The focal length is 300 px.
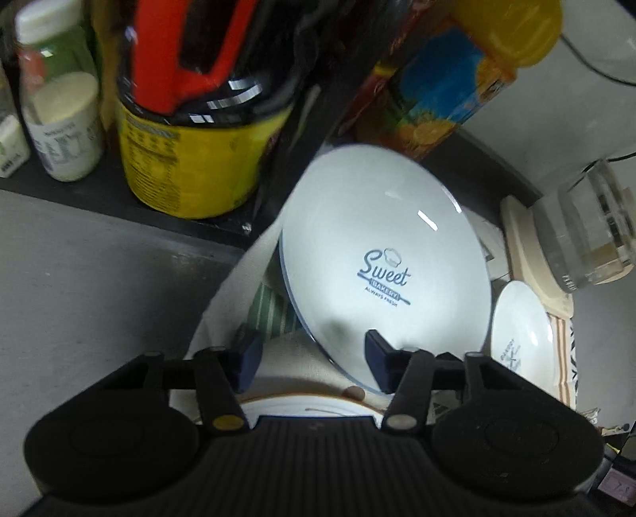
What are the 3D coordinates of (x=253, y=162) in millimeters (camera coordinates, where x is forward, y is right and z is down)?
(139, -31, -50)

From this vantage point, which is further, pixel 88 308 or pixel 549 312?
pixel 549 312

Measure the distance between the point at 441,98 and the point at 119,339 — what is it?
0.287m

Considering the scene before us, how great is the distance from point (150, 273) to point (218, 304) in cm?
5.6

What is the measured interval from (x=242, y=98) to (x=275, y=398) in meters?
0.143

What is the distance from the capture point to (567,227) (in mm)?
261

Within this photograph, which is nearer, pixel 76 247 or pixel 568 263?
pixel 76 247

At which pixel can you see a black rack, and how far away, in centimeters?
(119, 206), 15.7 centimeters

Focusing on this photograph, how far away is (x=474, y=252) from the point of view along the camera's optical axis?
0.817ft

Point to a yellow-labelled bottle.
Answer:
(190, 159)

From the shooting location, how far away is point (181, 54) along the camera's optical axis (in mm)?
78

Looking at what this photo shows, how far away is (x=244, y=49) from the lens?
9.1 cm

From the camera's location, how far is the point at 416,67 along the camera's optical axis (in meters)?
0.192

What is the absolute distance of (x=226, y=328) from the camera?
15.4 cm

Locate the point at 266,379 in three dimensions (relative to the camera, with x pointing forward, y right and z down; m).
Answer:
(0.171, -0.030, 0.070)

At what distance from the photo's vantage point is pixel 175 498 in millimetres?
35

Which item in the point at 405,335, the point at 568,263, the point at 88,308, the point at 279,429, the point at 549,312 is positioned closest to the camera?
the point at 279,429

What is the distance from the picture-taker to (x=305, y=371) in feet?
0.601

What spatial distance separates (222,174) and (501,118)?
0.350 m
